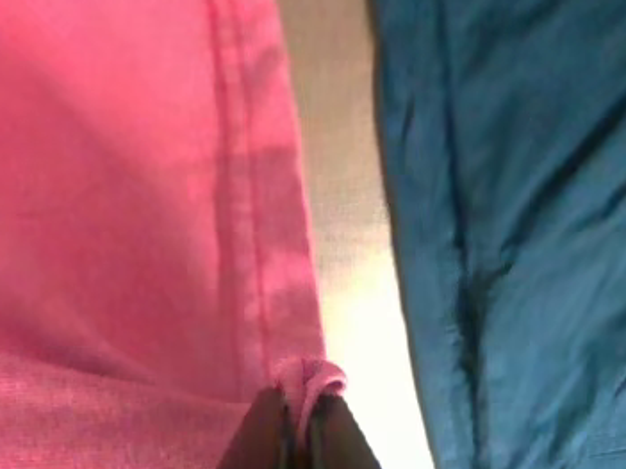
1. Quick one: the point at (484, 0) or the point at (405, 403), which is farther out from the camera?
point at (405, 403)
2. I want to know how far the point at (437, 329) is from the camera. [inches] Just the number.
12.5
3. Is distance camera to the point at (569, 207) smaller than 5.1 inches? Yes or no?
no
